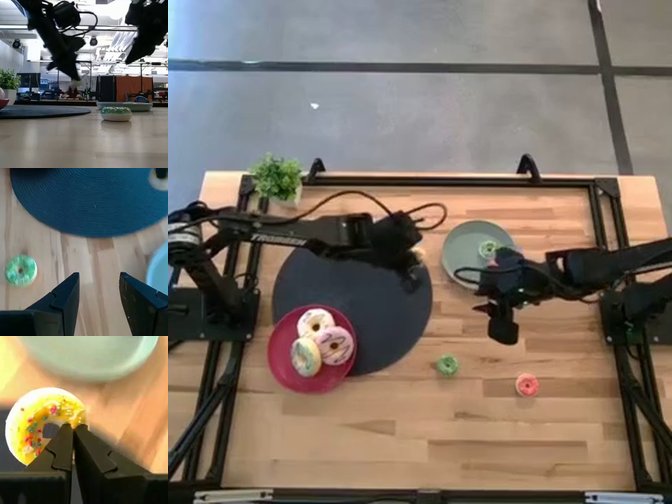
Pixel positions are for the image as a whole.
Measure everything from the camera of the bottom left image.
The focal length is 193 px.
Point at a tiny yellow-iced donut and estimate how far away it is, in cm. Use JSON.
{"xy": [39, 421], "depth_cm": 10.2}
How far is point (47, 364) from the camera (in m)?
0.21
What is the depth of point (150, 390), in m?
0.23
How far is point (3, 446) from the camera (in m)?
0.18
